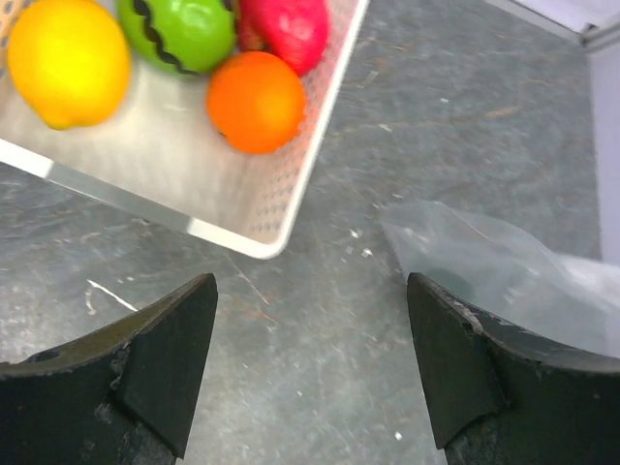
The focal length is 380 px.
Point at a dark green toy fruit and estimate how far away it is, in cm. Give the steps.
Position in the image: (186, 36)
Endpoints: (127, 37), (235, 37)
Apparent size = 235 − 127 = 108 px
Physical size ≈ 7.3 cm
Depth = focal length × physical size ÷ apparent size = 380 × 7.3 ÷ 108 = 25.7 cm
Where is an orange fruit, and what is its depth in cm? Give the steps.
Position in the image: (255, 101)
Endpoints: (224, 62), (289, 141)
Apparent size = √((289 − 224)² + (141 − 62)²) = 102 px
Physical size ≈ 7.4 cm
Depth = focal length × physical size ÷ apparent size = 380 × 7.4 ÷ 102 = 27.6 cm
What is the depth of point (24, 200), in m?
0.262
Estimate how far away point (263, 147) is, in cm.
29.7
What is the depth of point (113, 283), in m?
0.285
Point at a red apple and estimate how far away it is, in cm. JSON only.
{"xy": [287, 28], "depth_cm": 28.9}
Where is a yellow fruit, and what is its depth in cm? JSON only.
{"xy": [70, 58], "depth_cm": 22.1}
